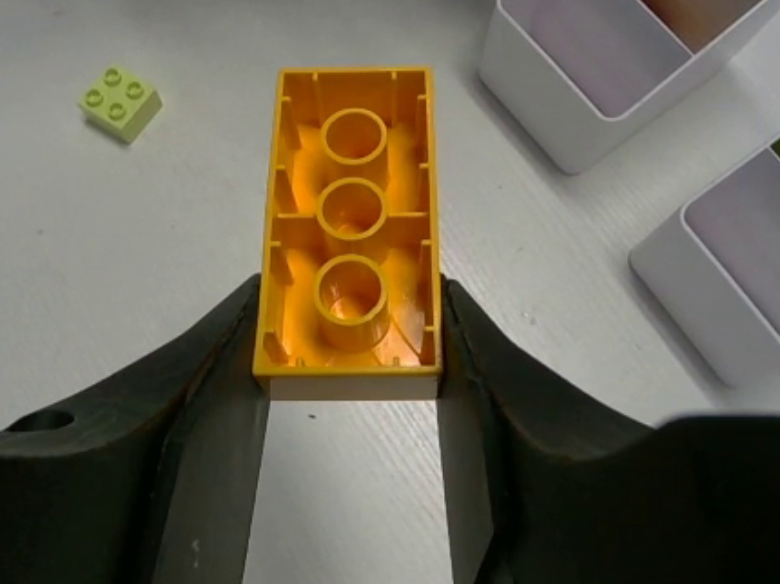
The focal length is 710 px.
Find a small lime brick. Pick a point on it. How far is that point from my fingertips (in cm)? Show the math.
Where the fingertips would meet: at (356, 294), depth ≈ 14.9 cm
Small lime brick: at (118, 104), depth ≈ 39.5 cm
Ahead = object depth − fingertip depth = 39.5 − 14.9 = 24.6 cm
Right of the fingertips ≈ -14.3 cm
Down from the fingertips ≈ -7.9 cm
Straight-line distance = √(ahead² + right² + down²) = √(24.6² + (-14.3)² + (-7.9)²) = 29.5 cm
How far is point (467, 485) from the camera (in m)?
0.09
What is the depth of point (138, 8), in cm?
44.4
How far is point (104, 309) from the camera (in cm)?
37.6
